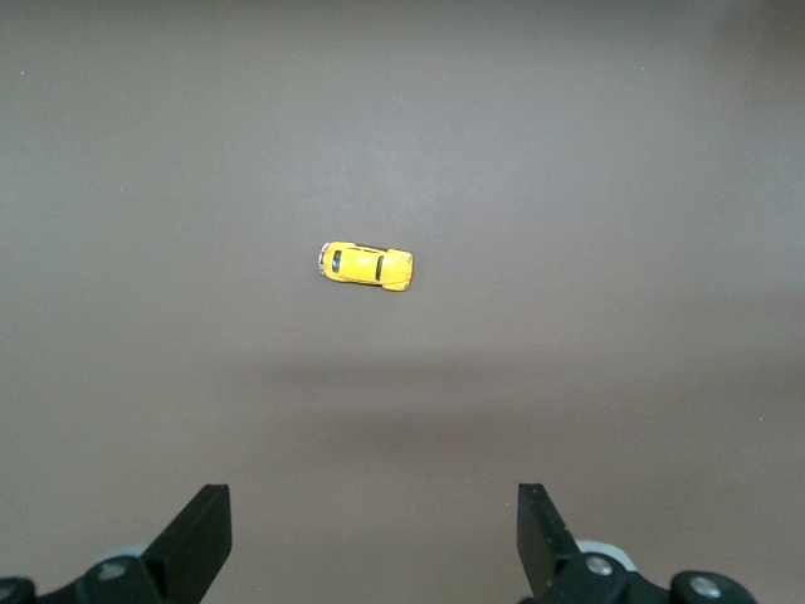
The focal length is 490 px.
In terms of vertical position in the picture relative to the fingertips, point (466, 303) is further up.
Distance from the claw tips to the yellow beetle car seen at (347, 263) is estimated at 42cm.
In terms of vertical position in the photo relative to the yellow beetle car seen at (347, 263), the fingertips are further down.
